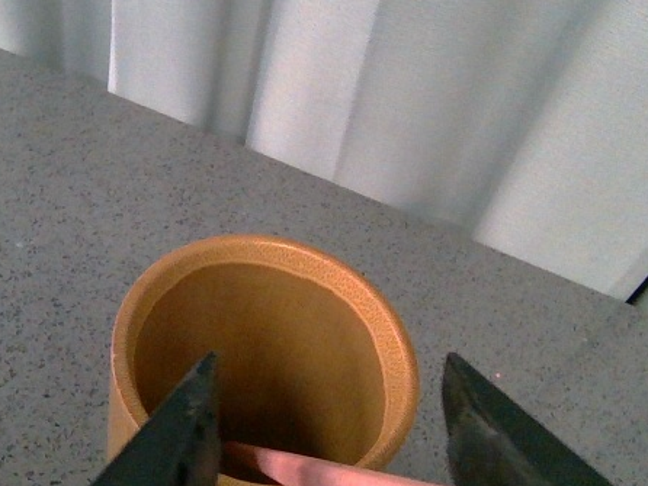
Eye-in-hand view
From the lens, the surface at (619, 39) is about 33.7 centimeters away.
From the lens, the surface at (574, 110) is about 37.1 centimeters away.
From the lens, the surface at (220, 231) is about 37.2 centimeters away.
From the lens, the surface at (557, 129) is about 38.3 centimeters away.
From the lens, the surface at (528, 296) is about 40.4 centimeters away.
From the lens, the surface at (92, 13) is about 49.1 centimeters away.
